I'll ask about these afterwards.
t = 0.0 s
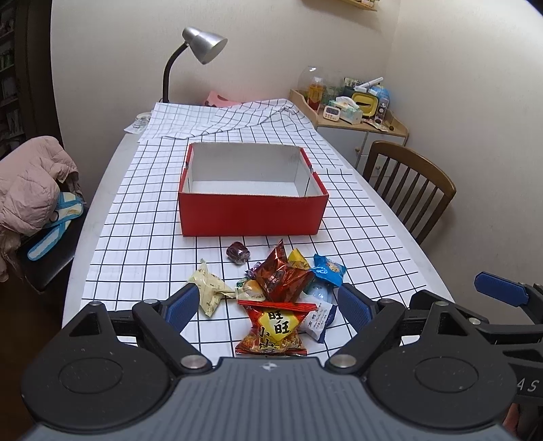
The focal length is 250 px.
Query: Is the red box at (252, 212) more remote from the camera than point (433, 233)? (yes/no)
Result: no
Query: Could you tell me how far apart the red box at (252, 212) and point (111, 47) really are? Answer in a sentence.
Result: The estimated distance from point (111, 47) to the red box at (252, 212) is 1.11 meters.
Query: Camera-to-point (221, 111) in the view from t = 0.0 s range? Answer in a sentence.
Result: The estimated depth of point (221, 111) in the view from t = 0.0 s from the camera is 1.02 meters.
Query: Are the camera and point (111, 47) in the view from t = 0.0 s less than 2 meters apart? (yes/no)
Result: yes
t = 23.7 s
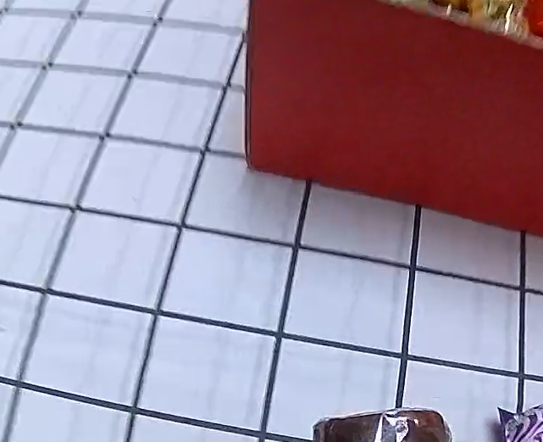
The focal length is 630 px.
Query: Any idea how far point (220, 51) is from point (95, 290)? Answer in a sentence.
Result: Going straight from point (220, 51) to point (95, 290) covers 0.13 meters.
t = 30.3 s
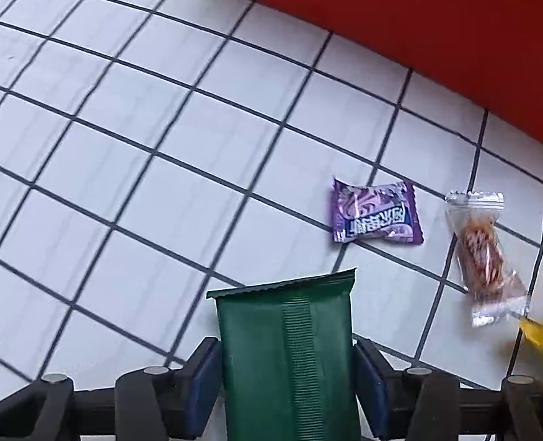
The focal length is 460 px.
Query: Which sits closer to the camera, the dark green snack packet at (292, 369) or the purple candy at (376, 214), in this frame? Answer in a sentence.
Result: The dark green snack packet at (292, 369) and the purple candy at (376, 214) differ in depth, and the closer of them is the dark green snack packet.
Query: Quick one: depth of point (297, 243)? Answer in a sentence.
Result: Looking through the camera, point (297, 243) is about 0.20 meters away.
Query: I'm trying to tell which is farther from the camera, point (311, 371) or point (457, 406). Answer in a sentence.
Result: Depth comparison of point (311, 371) and point (457, 406): the farther is point (311, 371).
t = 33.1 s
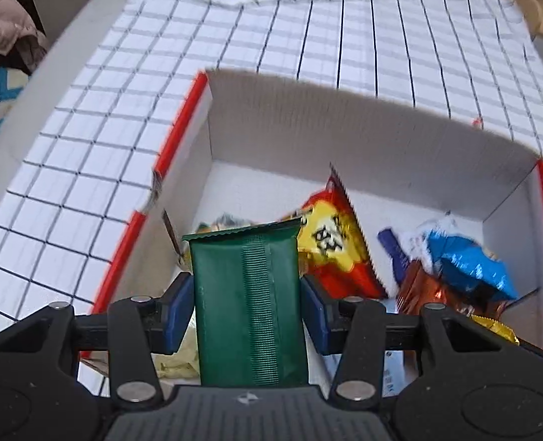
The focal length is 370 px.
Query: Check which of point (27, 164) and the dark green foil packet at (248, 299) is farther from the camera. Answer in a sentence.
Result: Comparing how far point (27, 164) and the dark green foil packet at (248, 299) are from the camera, the farther is point (27, 164).
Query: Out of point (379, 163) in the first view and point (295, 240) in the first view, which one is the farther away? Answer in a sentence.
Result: Comparing point (295, 240) in the first view and point (379, 163) in the first view, the more distant object is point (379, 163) in the first view.
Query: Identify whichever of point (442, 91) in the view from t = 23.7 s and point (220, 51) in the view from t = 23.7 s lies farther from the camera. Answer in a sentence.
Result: Depth comparison of point (442, 91) in the view from t = 23.7 s and point (220, 51) in the view from t = 23.7 s: the farther is point (220, 51) in the view from t = 23.7 s.
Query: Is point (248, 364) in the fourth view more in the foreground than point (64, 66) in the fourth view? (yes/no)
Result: yes
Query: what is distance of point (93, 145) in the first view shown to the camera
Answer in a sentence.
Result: By my estimate, point (93, 145) in the first view shown is 1.08 meters from the camera.
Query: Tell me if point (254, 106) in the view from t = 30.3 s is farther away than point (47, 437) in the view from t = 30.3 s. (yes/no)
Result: yes
